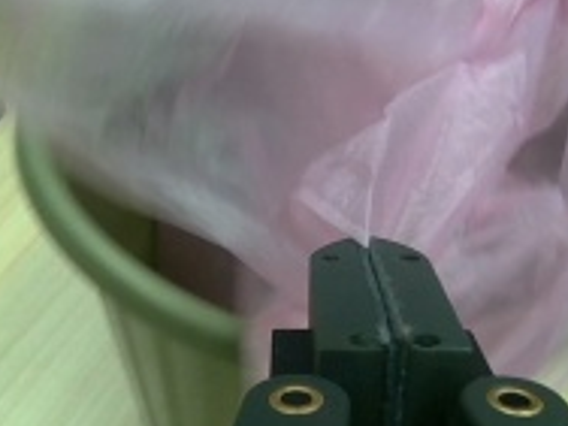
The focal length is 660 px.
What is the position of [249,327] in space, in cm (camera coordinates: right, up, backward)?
(-0.9, -3.0, -16.8)

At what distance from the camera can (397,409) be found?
8.0cm

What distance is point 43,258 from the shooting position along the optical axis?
1.347 ft

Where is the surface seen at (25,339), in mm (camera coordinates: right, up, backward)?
(-145, -72, -370)

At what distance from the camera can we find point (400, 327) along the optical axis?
0.08 metres

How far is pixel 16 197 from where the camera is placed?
44.3cm

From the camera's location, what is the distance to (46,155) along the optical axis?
0.629 feet

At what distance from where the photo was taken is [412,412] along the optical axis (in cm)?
7.9

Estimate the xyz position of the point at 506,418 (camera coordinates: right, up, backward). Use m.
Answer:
(0.023, -0.021, -0.066)

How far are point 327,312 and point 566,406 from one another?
0.03m

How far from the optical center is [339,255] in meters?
0.12

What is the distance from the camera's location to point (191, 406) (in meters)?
0.22

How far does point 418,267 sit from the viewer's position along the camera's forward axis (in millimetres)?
111
